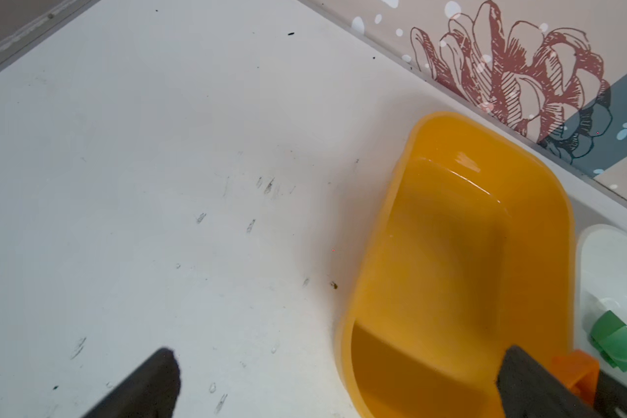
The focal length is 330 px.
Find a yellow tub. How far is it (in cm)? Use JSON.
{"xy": [465, 280], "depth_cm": 30.5}
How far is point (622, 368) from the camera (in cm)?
30.0
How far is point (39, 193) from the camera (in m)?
0.246
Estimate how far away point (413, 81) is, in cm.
40.2
